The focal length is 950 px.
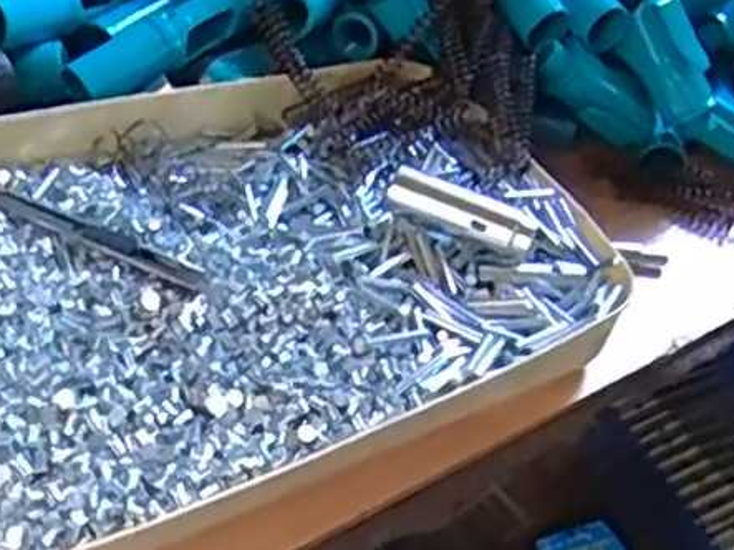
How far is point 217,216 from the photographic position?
46.2 centimetres

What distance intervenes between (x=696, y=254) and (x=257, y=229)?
0.27 m

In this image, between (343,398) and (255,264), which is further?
(255,264)

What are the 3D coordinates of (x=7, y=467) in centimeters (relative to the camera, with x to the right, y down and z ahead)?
(-12.6, 6.8, 33.3)

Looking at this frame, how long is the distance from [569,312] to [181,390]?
0.18 meters

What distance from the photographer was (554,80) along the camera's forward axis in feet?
1.81

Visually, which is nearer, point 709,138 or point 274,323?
point 274,323

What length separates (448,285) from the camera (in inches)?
17.15

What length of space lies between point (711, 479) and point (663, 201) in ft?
0.79

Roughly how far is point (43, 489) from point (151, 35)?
263 mm

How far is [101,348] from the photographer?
14.97 inches

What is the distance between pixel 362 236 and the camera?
447 mm

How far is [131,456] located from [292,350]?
0.261ft

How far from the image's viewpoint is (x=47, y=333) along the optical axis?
0.38m

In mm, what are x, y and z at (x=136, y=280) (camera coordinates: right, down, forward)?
(-98, 2, 404)

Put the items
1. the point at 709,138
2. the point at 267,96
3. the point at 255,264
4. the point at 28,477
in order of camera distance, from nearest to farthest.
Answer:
1. the point at 28,477
2. the point at 255,264
3. the point at 267,96
4. the point at 709,138

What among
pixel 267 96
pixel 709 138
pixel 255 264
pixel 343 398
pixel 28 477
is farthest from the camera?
pixel 709 138

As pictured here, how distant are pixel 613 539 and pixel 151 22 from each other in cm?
52.8

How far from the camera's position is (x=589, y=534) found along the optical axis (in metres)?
0.77

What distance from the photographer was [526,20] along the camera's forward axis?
1.788ft

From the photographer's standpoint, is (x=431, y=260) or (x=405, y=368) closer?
(x=405, y=368)

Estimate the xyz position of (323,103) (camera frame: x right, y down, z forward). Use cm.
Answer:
(-2.3, -9.2, 51.2)

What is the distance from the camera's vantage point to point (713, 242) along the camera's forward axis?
568mm
